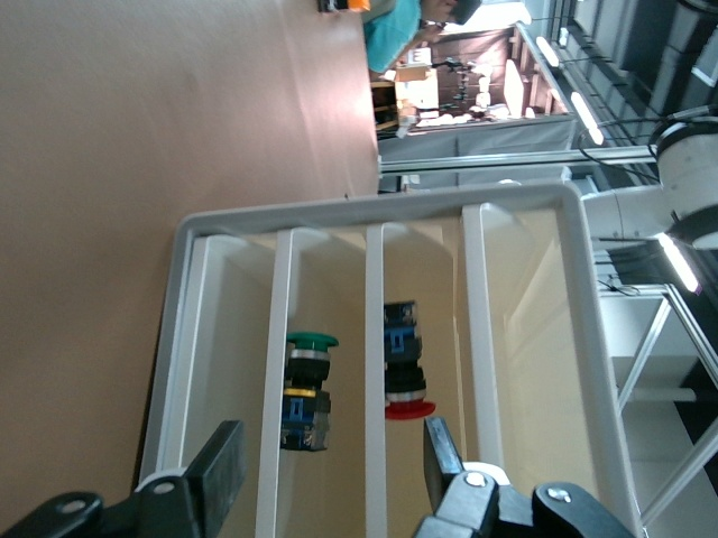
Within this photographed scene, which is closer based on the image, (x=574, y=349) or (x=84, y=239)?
(x=84, y=239)

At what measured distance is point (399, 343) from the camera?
282 mm

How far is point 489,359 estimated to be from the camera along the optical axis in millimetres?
247

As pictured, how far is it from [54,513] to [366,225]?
23.9 cm

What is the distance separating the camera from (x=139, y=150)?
0.943ft

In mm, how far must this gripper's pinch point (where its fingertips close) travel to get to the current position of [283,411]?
124

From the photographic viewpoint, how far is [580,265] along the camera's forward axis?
10.41 inches

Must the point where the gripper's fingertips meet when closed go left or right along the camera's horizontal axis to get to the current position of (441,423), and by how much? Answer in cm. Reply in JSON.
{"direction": "right", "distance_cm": 3.8}

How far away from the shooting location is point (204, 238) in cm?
32.3

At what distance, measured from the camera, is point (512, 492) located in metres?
0.11

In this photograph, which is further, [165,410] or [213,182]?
[213,182]

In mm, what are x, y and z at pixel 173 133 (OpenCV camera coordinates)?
(-142, -105, 325)

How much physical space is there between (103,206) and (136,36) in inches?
4.87

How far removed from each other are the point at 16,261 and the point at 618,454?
31.3 centimetres

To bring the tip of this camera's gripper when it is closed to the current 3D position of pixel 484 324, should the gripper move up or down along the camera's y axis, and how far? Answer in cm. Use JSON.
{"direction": "up", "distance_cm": 3.3}

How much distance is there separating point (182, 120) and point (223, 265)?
11.7 centimetres

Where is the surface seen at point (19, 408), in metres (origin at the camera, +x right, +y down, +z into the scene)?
(-0.159, 0.063, 0.200)

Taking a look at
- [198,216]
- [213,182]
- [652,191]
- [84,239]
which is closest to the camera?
[84,239]

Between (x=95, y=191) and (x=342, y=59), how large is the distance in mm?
800

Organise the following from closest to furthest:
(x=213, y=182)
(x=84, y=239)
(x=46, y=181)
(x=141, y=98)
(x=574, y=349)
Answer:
(x=46, y=181)
(x=84, y=239)
(x=574, y=349)
(x=141, y=98)
(x=213, y=182)

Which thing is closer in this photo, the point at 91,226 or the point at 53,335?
the point at 53,335

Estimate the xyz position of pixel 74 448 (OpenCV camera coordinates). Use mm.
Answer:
(-153, 93, 229)

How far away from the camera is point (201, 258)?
319 millimetres

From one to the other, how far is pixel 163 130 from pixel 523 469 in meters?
0.48

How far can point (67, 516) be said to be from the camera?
0.10 meters

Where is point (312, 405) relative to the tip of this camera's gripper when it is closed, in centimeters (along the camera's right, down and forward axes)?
(-2.2, 2.2, 11.3)

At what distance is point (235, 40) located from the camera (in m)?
0.43
